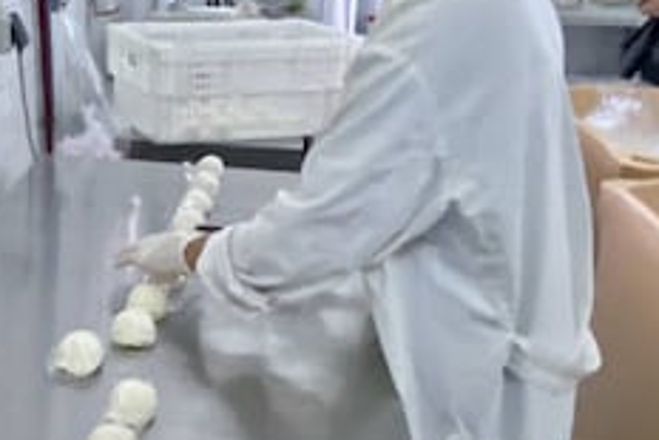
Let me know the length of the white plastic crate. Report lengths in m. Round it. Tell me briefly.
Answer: The true length of the white plastic crate, not its pixel size, is 0.5 meters.
